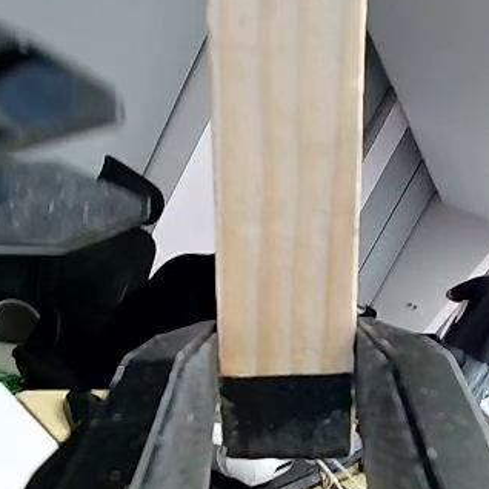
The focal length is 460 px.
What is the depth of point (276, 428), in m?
0.100
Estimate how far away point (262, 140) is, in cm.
9.0
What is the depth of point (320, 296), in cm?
9.5
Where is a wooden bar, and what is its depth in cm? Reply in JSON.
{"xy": [283, 136], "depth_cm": 9.0}
